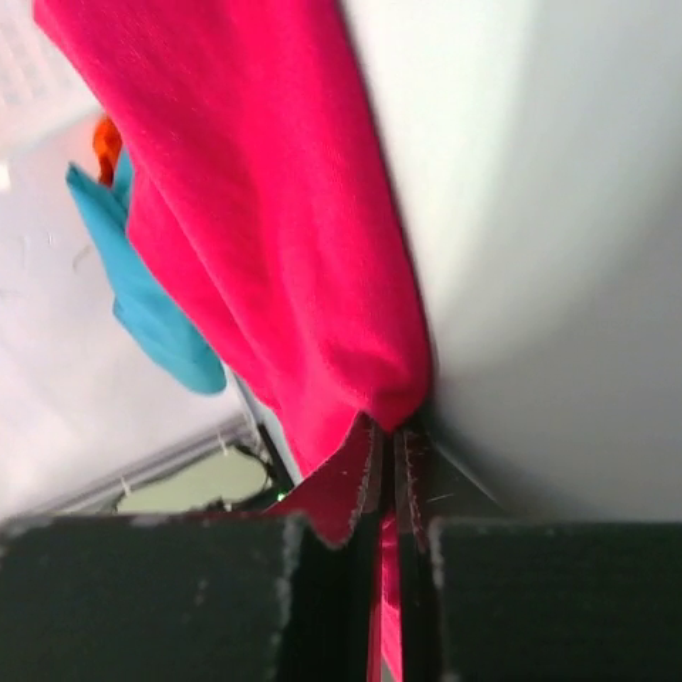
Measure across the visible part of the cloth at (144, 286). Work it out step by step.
Actual span: about 20.2 cm
Edge pixels: (97, 182), (190, 388)
Apparent span = sqrt((190 - 97)^2 + (388 - 182)^2) = 226 px
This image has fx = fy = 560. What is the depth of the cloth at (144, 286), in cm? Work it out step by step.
Depth = focal length * actual span / apparent span = 560 * 20.2 / 226 = 50.1 cm
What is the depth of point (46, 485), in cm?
83.3
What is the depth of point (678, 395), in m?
0.06
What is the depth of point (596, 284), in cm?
6.6
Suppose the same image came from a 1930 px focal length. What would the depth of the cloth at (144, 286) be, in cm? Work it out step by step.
Depth = focal length * actual span / apparent span = 1930 * 20.2 / 226 = 172.5 cm
